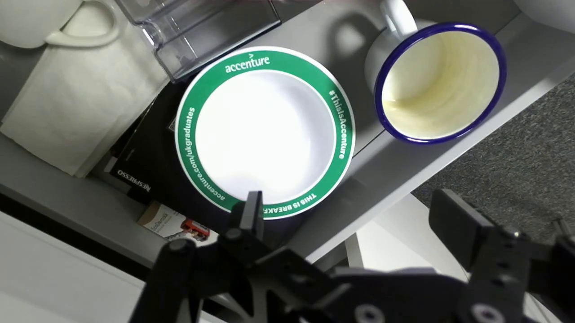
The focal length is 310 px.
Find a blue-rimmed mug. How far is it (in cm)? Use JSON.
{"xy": [442, 85], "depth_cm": 28.8}
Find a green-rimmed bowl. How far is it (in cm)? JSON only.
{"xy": [264, 134], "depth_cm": 29.6}
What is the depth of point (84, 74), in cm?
29.1
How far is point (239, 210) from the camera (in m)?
0.136
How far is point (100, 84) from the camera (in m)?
0.296
